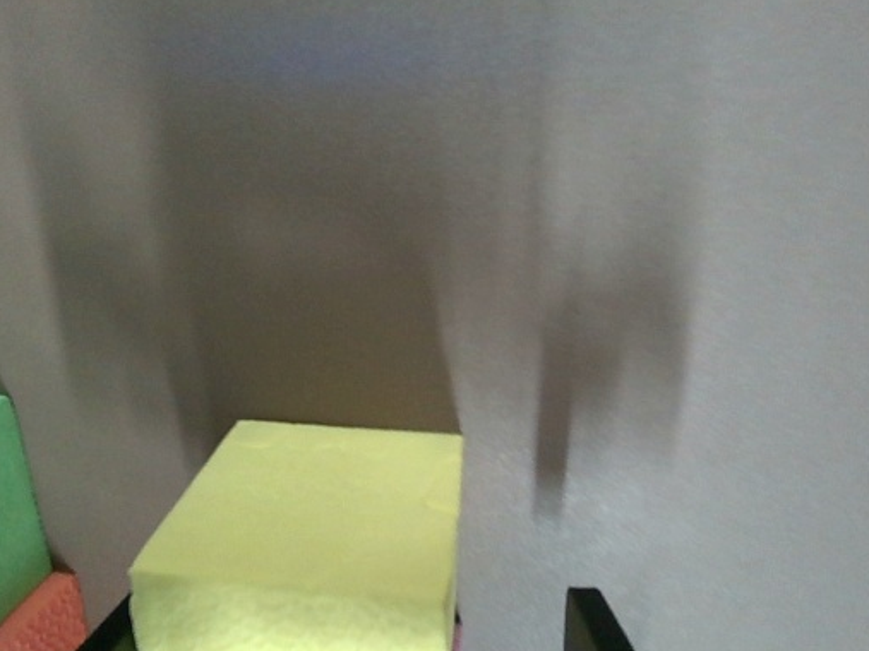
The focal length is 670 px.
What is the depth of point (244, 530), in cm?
13.0
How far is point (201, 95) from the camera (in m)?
0.149
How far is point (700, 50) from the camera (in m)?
0.133
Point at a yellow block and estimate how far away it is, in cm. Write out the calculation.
Position in the image: (292, 603)
Endpoints: (133, 593), (451, 610)
Apparent size = √((451 - 133)² + (610 - 593)²) = 318 px
Actual size ≈ 5.8 cm
Depth = focal length × actual size / apparent size = 670 × 5.8 / 318 = 12.2 cm
